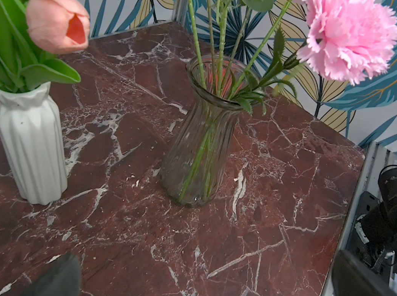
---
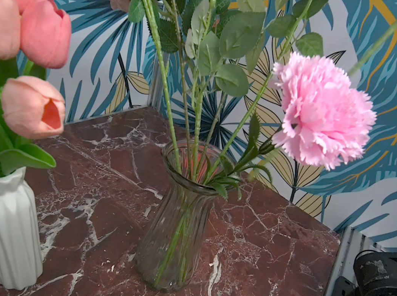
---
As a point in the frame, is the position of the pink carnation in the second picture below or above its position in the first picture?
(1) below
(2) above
1
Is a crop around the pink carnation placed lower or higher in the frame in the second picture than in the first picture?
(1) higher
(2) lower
2
